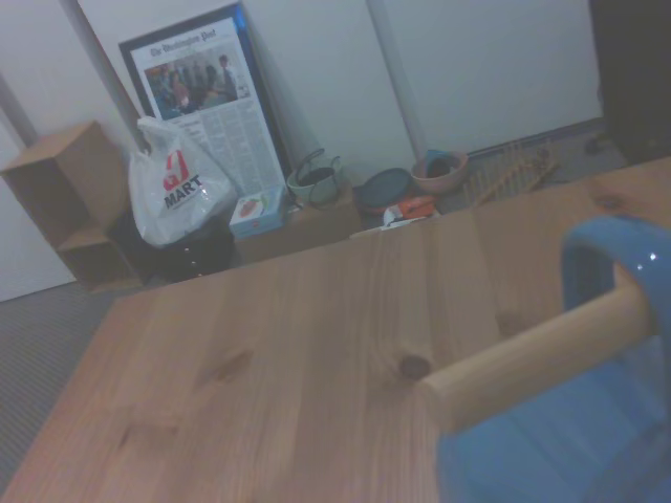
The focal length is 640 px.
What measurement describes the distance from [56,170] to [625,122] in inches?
72.20

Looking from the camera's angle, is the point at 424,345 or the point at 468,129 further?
the point at 468,129

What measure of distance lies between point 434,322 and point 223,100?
185.6cm

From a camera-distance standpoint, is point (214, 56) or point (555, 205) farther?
point (214, 56)

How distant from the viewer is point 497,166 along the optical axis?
215.3 centimetres

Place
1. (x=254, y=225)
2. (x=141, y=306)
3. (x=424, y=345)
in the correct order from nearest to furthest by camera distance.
(x=424, y=345) < (x=141, y=306) < (x=254, y=225)

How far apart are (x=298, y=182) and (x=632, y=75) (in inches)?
40.43

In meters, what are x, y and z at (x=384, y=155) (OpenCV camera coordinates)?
(0.178, -0.352, 2.273)

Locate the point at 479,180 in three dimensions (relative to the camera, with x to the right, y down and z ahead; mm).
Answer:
(476, -243, 2108)

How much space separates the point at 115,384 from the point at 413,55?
1801mm

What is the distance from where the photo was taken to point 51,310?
2458 millimetres

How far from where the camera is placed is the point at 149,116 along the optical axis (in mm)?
2243

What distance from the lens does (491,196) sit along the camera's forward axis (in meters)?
2.009

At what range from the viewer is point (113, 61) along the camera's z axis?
221.9 cm

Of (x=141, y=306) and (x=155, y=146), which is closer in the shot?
(x=141, y=306)

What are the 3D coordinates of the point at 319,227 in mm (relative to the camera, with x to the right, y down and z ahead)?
(-46, -87, 2055)

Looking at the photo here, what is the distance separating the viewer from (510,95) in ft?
7.052

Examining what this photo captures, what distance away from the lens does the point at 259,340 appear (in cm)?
51.7

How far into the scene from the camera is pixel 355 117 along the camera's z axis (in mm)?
2217

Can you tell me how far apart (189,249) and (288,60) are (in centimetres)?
71.5

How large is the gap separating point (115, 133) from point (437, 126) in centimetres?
115.0

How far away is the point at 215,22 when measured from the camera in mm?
2092

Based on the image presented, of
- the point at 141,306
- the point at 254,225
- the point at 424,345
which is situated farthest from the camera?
the point at 254,225
